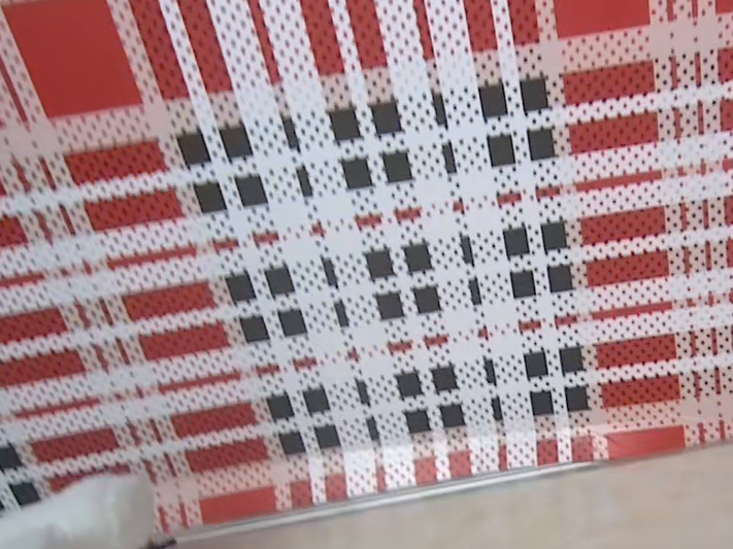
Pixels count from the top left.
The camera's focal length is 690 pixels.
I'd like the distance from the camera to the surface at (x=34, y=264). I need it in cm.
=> 62.3 cm
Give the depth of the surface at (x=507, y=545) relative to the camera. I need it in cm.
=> 46.2 cm
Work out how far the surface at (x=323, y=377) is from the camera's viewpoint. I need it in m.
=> 0.614 m
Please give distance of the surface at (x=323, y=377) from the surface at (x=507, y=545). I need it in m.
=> 0.219 m
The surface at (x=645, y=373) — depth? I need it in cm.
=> 54.2 cm
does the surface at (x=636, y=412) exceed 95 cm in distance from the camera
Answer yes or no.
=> No
